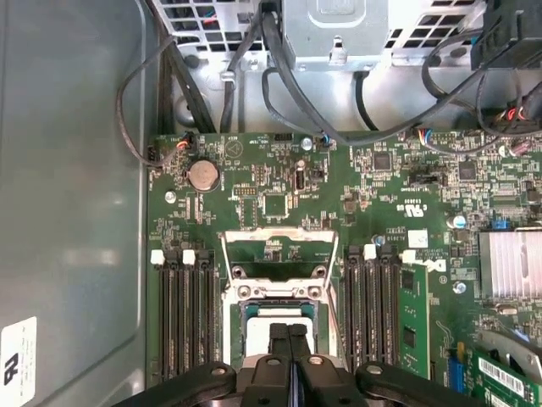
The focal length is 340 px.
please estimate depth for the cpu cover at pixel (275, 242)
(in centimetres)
roughly 22.9 cm
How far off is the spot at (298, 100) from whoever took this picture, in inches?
roughly 7.1 in
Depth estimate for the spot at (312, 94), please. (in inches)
roughly 9.7 in
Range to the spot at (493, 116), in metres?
roughly 0.233 m
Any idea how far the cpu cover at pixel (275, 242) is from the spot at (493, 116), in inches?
roughly 6.9 in
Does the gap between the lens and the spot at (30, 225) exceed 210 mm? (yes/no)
no
